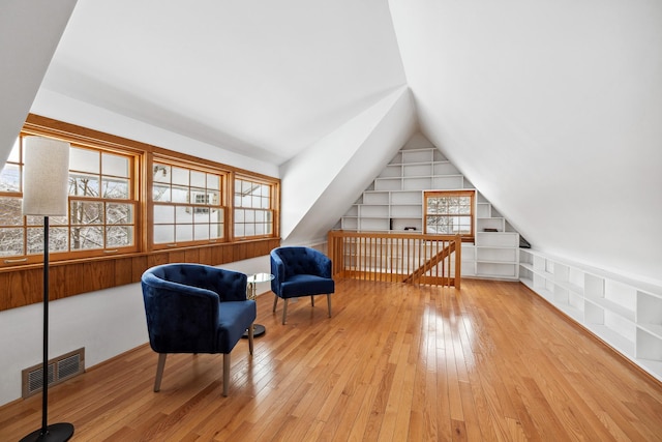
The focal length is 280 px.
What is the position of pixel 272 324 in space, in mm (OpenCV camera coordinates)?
(-662, 1171, 3221)

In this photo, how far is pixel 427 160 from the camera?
248 inches

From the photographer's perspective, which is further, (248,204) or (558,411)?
(248,204)

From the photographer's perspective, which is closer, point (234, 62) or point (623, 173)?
point (623, 173)

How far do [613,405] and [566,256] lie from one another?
8.94ft

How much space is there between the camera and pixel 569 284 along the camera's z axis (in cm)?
371

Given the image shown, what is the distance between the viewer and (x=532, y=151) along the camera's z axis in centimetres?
254

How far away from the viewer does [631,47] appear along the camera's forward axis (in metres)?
1.19

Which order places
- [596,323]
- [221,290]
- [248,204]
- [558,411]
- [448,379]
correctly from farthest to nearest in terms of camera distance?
[248,204] → [596,323] → [221,290] → [448,379] → [558,411]

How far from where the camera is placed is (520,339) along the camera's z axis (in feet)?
9.48

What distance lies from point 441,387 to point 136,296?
8.74 feet

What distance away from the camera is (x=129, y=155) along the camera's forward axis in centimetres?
266

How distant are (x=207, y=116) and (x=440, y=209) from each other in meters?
5.02

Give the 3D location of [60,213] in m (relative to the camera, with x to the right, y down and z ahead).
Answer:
(-1.49, -0.04, 1.57)

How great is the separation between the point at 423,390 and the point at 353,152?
9.90 feet

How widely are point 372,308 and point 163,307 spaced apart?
259cm

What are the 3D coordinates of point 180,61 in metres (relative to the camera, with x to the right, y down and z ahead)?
(-1.12, -1.19, 2.12)

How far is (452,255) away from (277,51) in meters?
5.33

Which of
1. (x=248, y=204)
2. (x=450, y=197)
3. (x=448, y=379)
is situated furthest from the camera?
(x=450, y=197)

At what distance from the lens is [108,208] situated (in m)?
2.49

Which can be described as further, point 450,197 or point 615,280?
point 450,197

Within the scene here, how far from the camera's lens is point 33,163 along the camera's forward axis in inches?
58.0

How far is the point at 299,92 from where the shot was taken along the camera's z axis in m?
3.02
